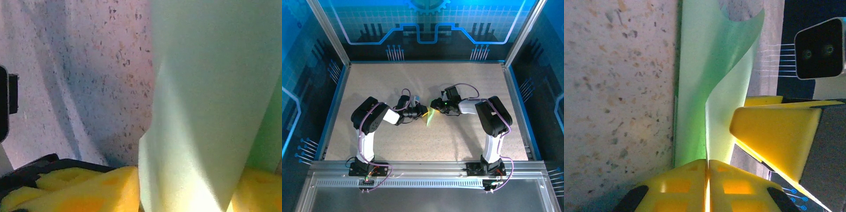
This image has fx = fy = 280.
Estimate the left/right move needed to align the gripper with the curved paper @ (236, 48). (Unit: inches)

Right 0.6 inches

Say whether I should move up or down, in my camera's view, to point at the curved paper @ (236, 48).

Up

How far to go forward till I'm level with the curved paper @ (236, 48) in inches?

0.5 inches

